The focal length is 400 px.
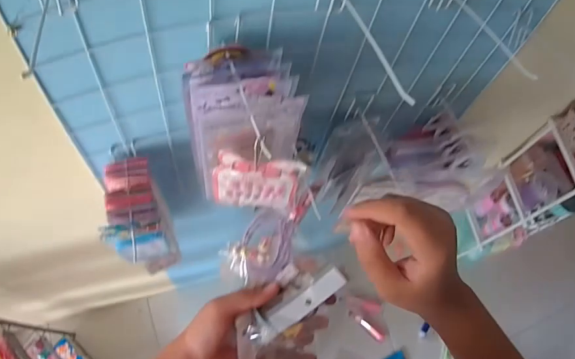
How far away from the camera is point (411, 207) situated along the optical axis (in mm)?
267

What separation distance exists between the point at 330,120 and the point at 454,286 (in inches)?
13.71

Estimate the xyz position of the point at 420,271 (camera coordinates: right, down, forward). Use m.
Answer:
(0.095, 0.063, 0.270)

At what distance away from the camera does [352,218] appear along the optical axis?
27.3 cm

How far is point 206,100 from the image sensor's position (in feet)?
1.17

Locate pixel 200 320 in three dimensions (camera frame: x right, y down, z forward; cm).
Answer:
(-8.2, 13.1, 35.3)

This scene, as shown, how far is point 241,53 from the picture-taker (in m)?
0.38

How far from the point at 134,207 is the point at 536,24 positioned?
609 mm

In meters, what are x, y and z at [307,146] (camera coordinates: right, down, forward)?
(0.027, -0.046, 0.557)

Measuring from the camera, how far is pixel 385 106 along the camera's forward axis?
0.59m

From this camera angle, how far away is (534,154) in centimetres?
98.9

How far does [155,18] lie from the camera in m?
0.33

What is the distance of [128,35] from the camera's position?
33.3cm

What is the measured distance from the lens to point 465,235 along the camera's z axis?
1.36 m
